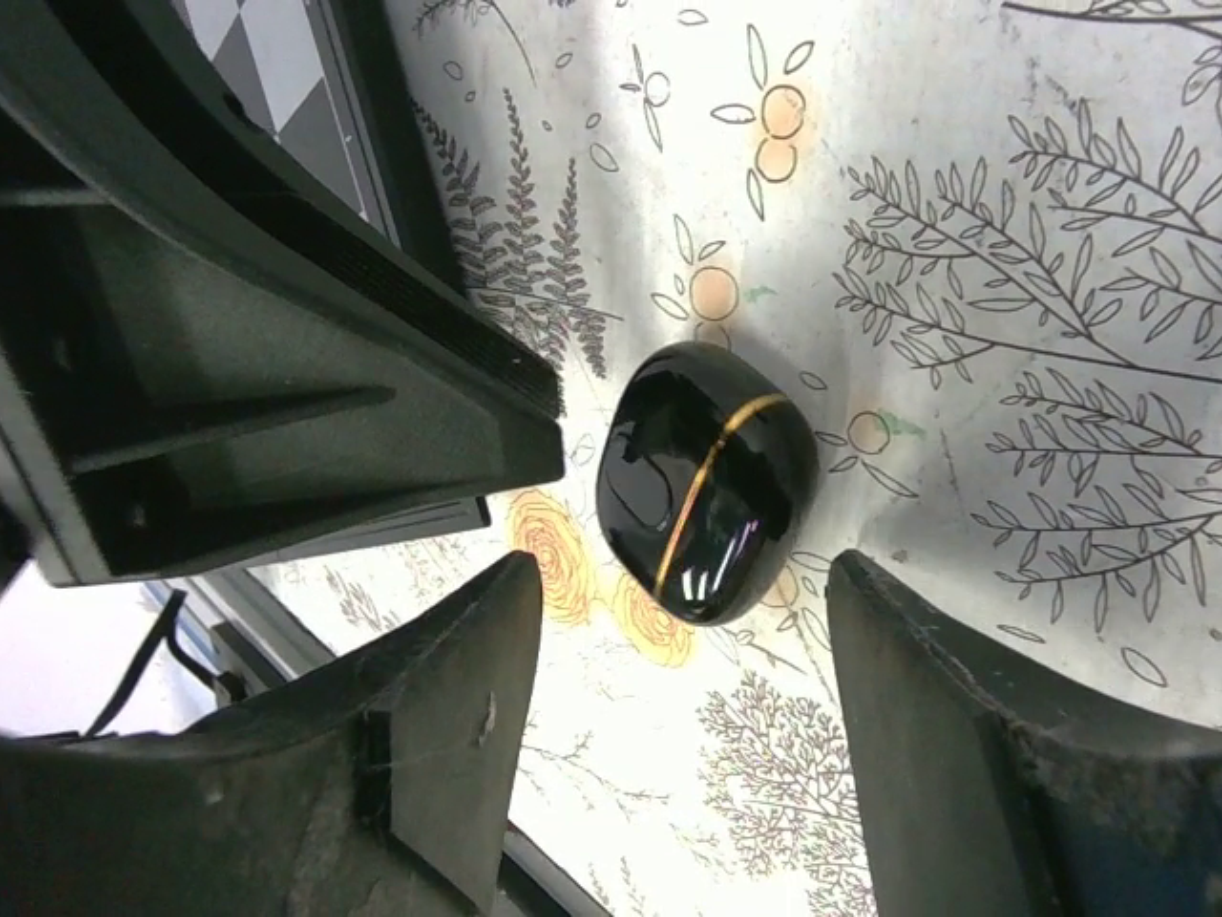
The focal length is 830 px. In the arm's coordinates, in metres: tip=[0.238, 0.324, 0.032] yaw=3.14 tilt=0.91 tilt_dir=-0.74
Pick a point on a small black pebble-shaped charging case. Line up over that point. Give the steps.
Small black pebble-shaped charging case: at (711, 463)
Going straight down, the gripper lands at: (690, 566)
Error right in the picture ≈ 0.003 m
Error up in the picture ≈ 0.020 m
Picture right, in the arm's axes = (cos(yaw), sin(yaw)) = (cos(3.14), sin(3.14)) = (-1.000, 0.002)
Picture up, in the arm's axes = (-sin(yaw), cos(yaw)) = (-0.002, -1.000)
Move = error right * picture right + error up * picture up = 0.003 * (-1.000, 0.002) + 0.020 * (-0.002, -1.000) = (-0.003, -0.020) m
Target = tip + move = (0.238, 0.324) + (-0.003, -0.020) = (0.235, 0.304) m
Distance to move = sqrt((-0.003)^2 + (-0.020)^2) = 0.02022 m
Lined up before moving (within 0.02 m)? 0.02022 >= 0.02, so no
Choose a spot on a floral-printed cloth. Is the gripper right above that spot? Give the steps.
Floral-printed cloth: at (1075, 234)
Going straight down, the gripper lands at: (690, 566)
Error right in the picture ≈ 0.051 m
Error up in the picture ≈ 0.059 m
Picture right, in the arm's axes = (cos(yaw), sin(yaw)) = (cos(3.14), sin(3.14)) = (-1.000, 0.002)
Picture up, in the arm's axes = (-sin(yaw), cos(yaw)) = (-0.002, -1.000)
Move = error right * picture right + error up * picture up = 0.051 * (-1.000, 0.002) + 0.059 * (-0.002, -1.000) = (-0.051, -0.059) m
Target = tip + move = (0.238, 0.324) + (-0.051, -0.059) = (0.187, 0.265) m
Distance to move = sqrt((-0.051)^2 + (-0.059)^2) = 0.078 m
Lined up (within 0.02 m)? 0.078 >= 0.02, so no
